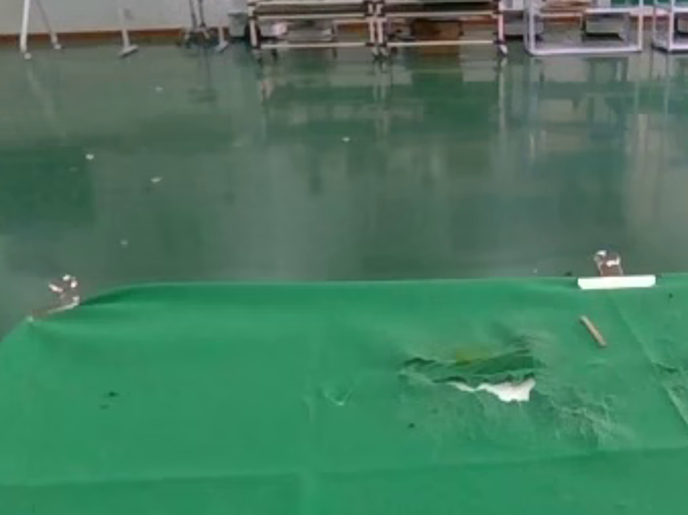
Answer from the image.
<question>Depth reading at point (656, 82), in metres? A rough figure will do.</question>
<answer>4.3</answer>
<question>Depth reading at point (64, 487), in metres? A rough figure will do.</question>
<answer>0.5</answer>
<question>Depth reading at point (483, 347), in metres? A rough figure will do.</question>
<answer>0.7</answer>
